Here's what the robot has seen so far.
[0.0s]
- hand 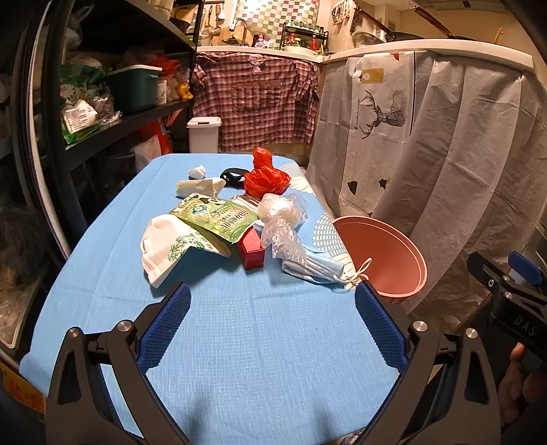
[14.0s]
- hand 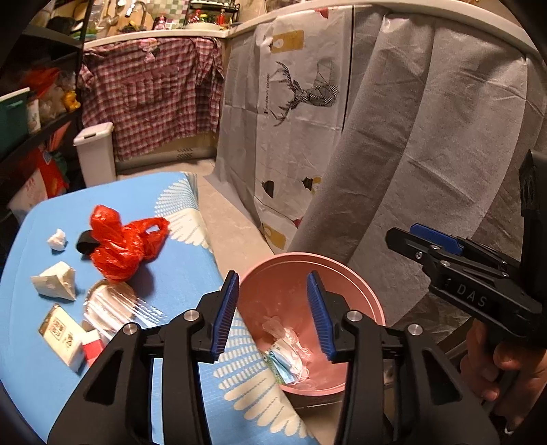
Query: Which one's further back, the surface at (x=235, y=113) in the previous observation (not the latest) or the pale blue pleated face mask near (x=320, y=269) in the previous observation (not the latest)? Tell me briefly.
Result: the surface at (x=235, y=113) in the previous observation (not the latest)
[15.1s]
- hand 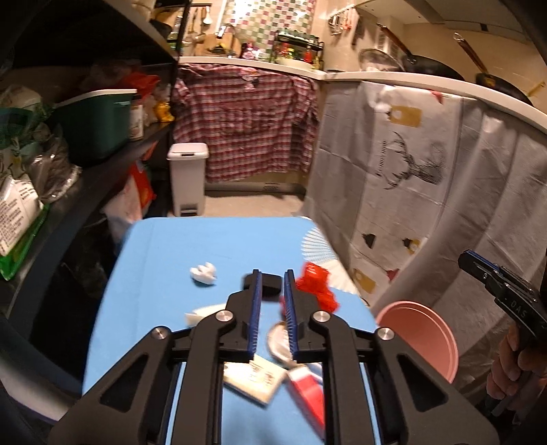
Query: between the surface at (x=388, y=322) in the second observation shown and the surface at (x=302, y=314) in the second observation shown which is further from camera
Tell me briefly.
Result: The surface at (x=302, y=314) in the second observation shown is farther.
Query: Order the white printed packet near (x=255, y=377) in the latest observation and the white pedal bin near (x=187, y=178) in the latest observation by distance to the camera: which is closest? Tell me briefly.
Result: The white printed packet, I think.
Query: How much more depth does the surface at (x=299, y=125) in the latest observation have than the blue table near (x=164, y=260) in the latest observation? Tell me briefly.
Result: The surface at (x=299, y=125) in the latest observation is farther by 29.7 in.
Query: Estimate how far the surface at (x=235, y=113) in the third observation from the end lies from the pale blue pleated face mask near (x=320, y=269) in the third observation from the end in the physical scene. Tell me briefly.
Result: About 48.8 in, straight-line.
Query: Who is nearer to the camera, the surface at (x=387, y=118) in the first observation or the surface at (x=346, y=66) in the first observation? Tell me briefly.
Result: The nearer one is the surface at (x=387, y=118) in the first observation.
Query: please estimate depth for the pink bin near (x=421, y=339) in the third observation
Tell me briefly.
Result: The depth is 15.0 in.
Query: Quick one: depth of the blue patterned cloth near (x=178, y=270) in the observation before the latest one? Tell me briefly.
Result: Approximately 10.2 in.
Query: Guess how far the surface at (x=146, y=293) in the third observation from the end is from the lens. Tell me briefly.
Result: It's 8.4 in away.
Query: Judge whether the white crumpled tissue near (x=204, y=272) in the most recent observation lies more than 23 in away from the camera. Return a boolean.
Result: False
